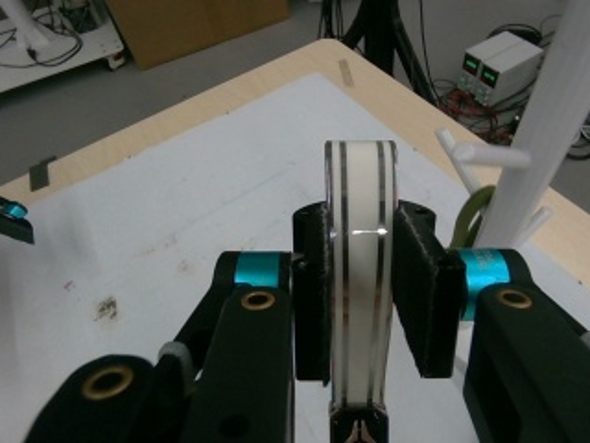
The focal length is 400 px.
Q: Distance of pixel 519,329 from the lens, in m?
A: 0.059
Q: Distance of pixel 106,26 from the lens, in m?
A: 1.903
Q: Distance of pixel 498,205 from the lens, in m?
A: 0.180
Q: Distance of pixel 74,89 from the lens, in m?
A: 1.788
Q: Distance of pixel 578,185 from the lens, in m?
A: 1.134
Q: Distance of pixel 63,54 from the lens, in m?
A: 1.801
